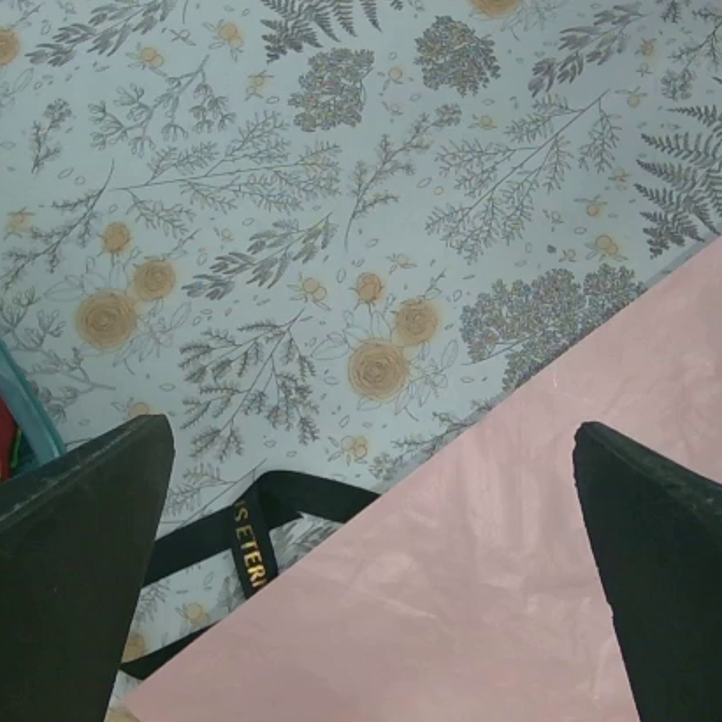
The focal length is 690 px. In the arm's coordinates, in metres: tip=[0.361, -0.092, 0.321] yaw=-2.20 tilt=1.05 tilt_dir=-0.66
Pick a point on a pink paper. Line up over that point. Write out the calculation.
Pink paper: pixel (443, 633)
Where the gripper would land: (350, 459)
Offset right in the image ≈ 0.059 m
Offset up in the image ≈ -0.107 m
Image right, in the arm's axes = (cos(yaw), sin(yaw)) = (cos(-2.20), sin(-2.20)) = (-0.589, -0.808)
Image up, in the arm's axes = (-sin(yaw), cos(yaw)) = (0.808, -0.589)
Move = offset right × image right + offset up × image up = 0.059 × (-0.589, -0.808) + (-0.107) × (0.808, -0.589) = (-0.121, 0.015) m
Goal = tip + move = (0.361, -0.092) + (-0.121, 0.015) = (0.240, -0.077) m
Distance to move = √((-0.121)² + 0.015²) = 0.122 m
Lined up before moving (within 0.02 m)? 0.122 ≥ 0.02, so no
